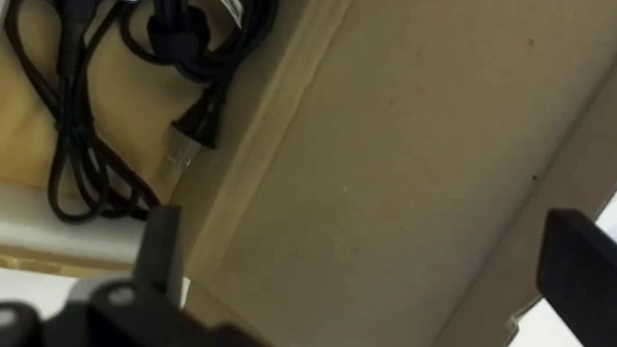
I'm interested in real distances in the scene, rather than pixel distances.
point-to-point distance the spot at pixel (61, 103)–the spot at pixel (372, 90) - 5.5in.
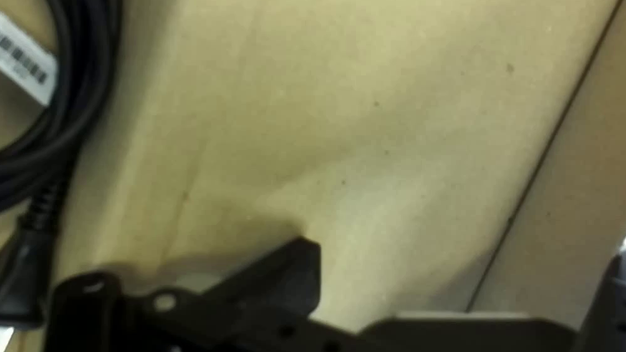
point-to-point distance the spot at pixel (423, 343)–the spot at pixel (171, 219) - 2.9in.
